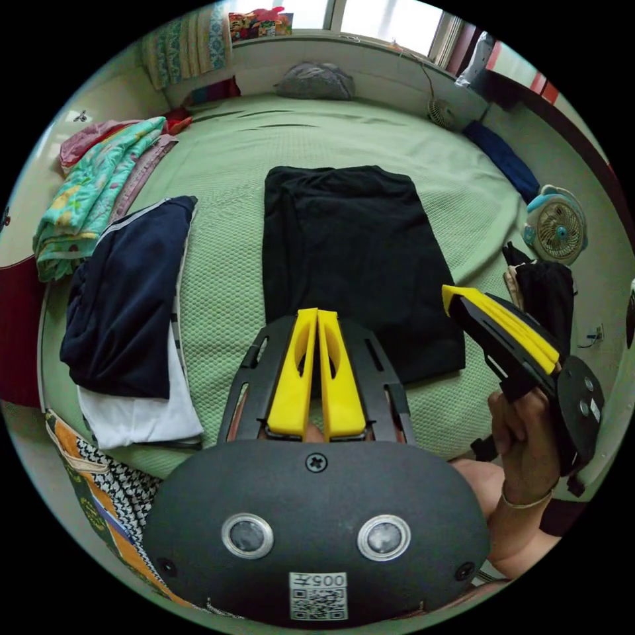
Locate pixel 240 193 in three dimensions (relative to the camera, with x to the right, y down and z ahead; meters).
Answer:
(-0.140, -0.223, 0.260)

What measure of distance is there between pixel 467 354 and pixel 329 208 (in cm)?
30.7

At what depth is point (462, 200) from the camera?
0.317 metres

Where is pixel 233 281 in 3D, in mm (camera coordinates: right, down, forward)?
(-111, -51, 219)

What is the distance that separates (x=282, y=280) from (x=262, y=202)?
0.156 m

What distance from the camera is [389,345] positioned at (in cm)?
21.6

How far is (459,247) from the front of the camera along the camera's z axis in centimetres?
27.4

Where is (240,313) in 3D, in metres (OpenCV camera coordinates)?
(-0.097, -0.009, 0.211)

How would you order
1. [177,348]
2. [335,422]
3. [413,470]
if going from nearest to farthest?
[413,470], [335,422], [177,348]

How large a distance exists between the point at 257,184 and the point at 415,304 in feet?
1.084

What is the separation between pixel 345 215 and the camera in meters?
0.247

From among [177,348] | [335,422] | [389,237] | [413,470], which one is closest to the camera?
[413,470]

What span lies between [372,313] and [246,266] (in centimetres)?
17.1

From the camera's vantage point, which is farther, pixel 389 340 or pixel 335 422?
pixel 389 340

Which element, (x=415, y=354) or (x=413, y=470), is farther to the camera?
(x=415, y=354)

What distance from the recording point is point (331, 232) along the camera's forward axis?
236 mm

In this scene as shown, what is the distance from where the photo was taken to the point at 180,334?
0.655ft

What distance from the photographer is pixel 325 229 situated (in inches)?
9.29

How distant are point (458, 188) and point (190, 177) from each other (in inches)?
26.11

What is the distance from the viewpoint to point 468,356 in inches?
9.11

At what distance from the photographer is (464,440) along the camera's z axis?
203 mm

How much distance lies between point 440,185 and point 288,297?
461 millimetres

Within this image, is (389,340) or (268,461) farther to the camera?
(389,340)
